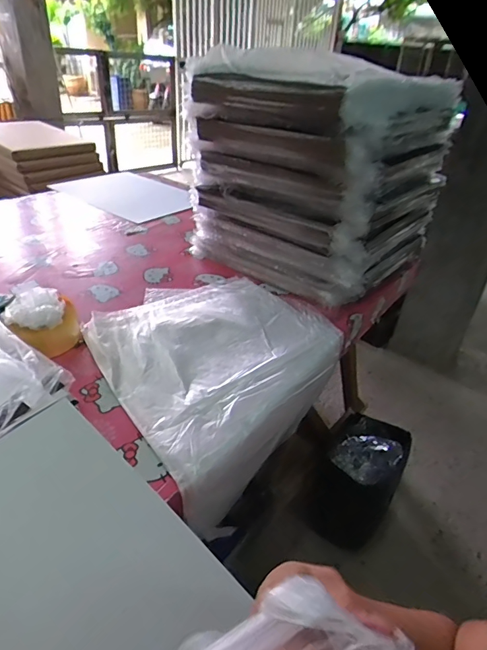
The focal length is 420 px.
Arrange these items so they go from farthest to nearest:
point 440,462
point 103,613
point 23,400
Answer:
1. point 440,462
2. point 23,400
3. point 103,613

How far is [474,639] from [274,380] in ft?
3.79

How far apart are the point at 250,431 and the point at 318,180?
52.4 cm

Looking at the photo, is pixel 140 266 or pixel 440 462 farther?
pixel 440 462

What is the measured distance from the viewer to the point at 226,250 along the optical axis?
3.580ft

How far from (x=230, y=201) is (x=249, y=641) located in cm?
91.3

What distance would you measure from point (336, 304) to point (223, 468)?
1.691 ft

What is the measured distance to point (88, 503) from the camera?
0.51 m

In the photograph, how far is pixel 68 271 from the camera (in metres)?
1.00

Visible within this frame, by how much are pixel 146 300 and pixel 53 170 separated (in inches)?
48.64

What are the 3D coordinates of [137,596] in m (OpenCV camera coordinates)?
(-0.122, 0.312, 0.479)

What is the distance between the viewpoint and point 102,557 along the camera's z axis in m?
0.49

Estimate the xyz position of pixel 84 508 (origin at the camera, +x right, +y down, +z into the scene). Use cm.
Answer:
(-19.2, 22.2, 50.5)

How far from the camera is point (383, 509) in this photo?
1.43 metres

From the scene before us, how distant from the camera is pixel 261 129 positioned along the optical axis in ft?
2.86

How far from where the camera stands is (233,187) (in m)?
0.98

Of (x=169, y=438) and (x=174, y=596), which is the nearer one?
(x=174, y=596)

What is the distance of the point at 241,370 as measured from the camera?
754 millimetres

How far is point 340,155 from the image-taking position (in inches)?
30.99

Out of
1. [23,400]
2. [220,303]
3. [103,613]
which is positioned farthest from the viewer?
[220,303]

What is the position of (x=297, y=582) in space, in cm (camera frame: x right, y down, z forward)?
(3.2, 15.3, 24.8)

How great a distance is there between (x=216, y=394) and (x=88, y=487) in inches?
9.98
